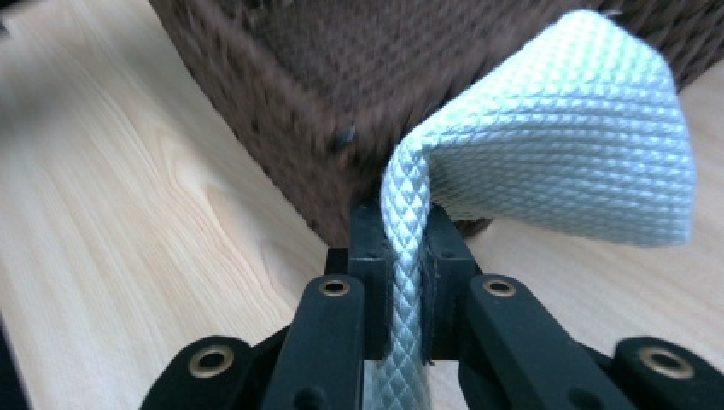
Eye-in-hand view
**Question:** Between pixel (96, 390) and the cloth at (566, 144), which is further from where the shot was taken?
**Answer:** pixel (96, 390)

**Question:** how far is it the cloth at (566, 144) to pixel (376, 386)
**Answer:** about 7.0 centimetres

**Question:** Determine whether pixel (287, 267) is located at a distance greater than 10 centimetres from the camera.
**Answer:** yes

**Question:** Looking at this photo, what's the depth of pixel (376, 386)?
**Answer:** about 8.3 centimetres

**Question:** What's the camera's distance to pixel (572, 226)?
**Answer:** about 10.4 centimetres

**Question:** I need to know: is pixel (716, 144) nearer the camera than pixel (564, 55) is?
**Answer:** no

**Question:** Tell me the distance from the viewpoint to pixel (690, 81).
**Answer:** about 22.7 centimetres

**Question:** Checking: how far is pixel (690, 81) from pixel (716, 144)?
**Answer:** about 4.6 centimetres

